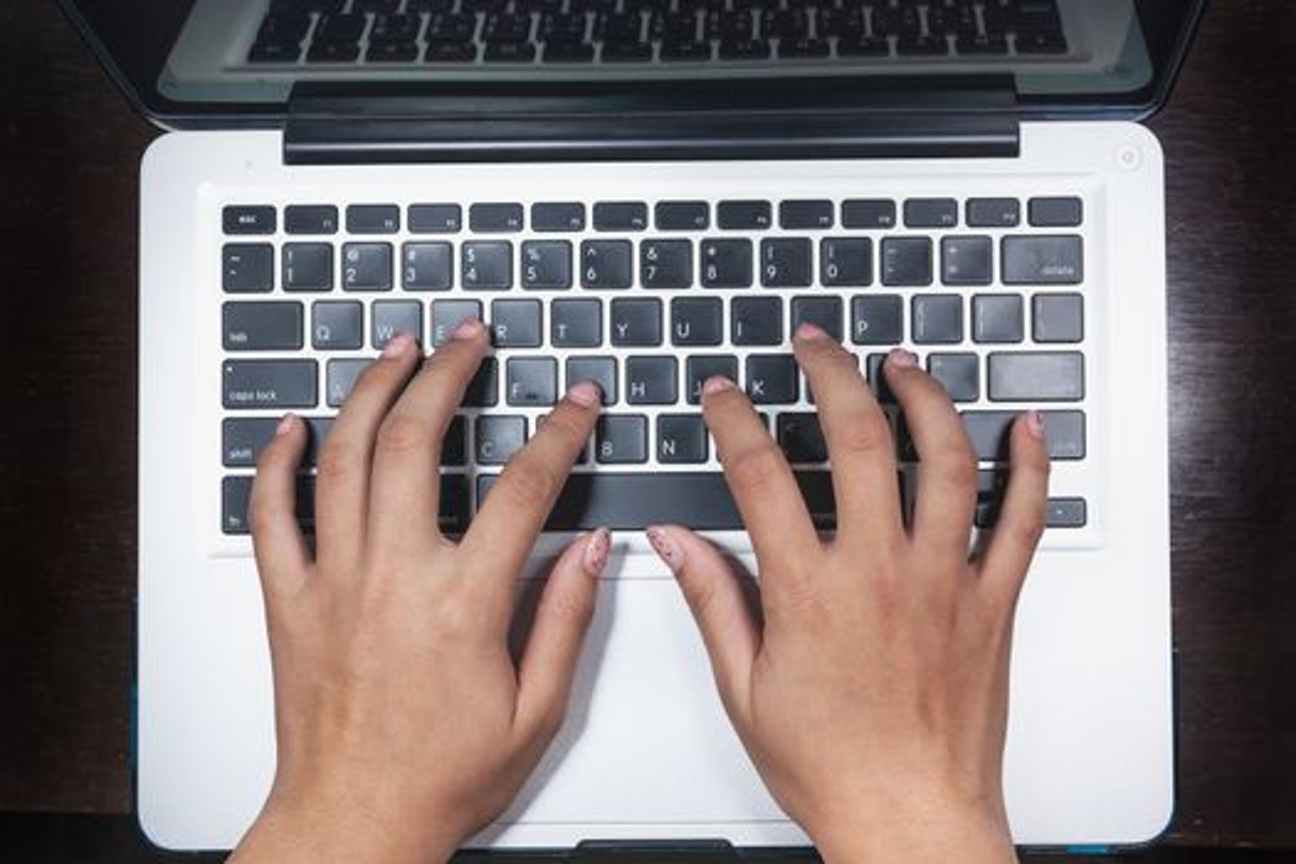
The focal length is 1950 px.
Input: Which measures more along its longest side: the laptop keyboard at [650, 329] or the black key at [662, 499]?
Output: the laptop keyboard
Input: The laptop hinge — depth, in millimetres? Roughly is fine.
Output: 623 mm
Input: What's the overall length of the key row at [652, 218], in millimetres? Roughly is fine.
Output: 273 mm
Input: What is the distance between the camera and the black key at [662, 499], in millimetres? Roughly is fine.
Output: 614 mm
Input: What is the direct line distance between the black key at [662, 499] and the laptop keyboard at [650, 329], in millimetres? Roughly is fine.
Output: 54 mm
